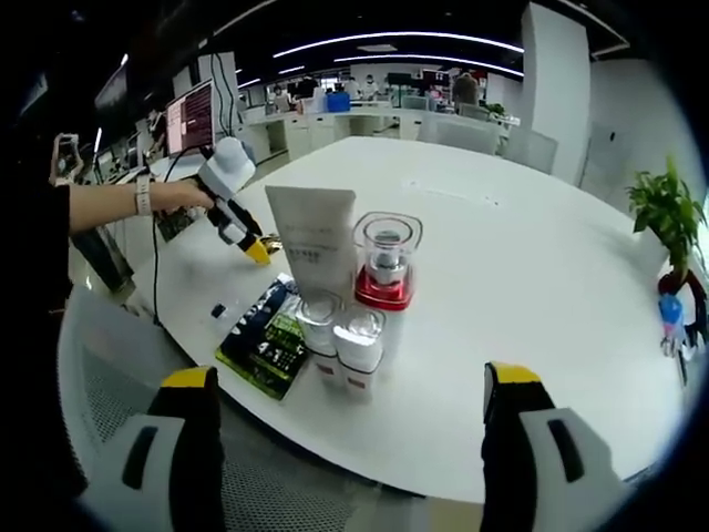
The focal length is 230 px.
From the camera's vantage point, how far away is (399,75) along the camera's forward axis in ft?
11.41

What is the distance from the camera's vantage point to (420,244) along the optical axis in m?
0.38

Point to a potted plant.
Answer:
(668, 211)

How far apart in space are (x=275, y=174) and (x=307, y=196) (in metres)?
0.68

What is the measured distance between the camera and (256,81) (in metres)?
3.85

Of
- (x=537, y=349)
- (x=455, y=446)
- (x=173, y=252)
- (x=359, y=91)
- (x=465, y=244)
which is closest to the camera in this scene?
(x=455, y=446)

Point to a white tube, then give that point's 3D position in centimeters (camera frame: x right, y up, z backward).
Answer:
(314,242), at (-2.4, 1.4, -14.4)

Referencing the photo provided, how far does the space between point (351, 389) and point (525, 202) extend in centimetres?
64.3

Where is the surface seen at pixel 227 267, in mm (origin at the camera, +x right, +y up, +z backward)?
(-218, -4, -368)

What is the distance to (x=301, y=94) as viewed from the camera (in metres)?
3.18

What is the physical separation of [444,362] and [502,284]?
6.54 inches

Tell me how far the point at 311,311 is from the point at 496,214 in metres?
0.49

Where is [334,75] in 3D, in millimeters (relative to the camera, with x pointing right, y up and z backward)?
(-422, 4375, -4065)

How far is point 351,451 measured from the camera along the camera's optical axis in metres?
0.16

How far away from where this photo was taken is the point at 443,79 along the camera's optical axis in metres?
3.03

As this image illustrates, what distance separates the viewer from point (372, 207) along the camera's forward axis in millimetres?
482

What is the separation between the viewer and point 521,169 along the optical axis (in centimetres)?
73.8

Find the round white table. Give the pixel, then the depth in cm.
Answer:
(532, 288), 28.5 cm

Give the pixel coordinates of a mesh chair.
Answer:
(111,377)

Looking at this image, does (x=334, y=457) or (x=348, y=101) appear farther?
(x=348, y=101)

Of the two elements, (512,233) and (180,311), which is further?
(512,233)
